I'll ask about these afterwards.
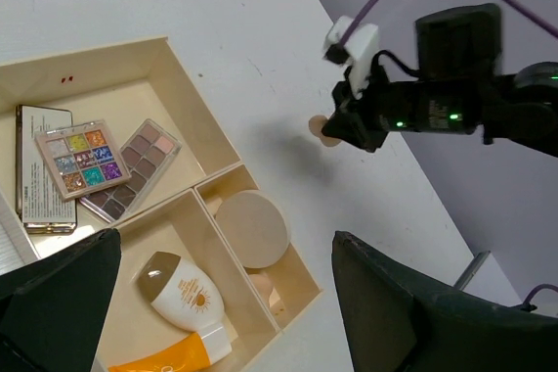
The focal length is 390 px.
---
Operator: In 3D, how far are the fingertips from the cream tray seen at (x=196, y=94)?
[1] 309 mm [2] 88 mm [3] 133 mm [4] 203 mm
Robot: 1
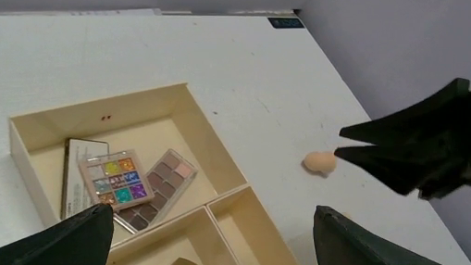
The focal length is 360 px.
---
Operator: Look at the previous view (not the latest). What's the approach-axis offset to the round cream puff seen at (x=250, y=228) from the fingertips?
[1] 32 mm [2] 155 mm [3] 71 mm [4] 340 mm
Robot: 2
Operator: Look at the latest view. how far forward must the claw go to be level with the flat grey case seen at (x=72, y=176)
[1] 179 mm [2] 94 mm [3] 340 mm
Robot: 1
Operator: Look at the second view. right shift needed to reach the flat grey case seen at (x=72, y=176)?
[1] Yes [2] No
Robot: 2
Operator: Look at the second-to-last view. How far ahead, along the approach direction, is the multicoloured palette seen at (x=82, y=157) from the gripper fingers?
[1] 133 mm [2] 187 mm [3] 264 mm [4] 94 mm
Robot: 2
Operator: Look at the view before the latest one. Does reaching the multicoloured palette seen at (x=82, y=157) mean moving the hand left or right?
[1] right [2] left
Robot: 2
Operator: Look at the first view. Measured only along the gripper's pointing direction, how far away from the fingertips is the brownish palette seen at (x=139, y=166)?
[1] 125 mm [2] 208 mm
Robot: 2
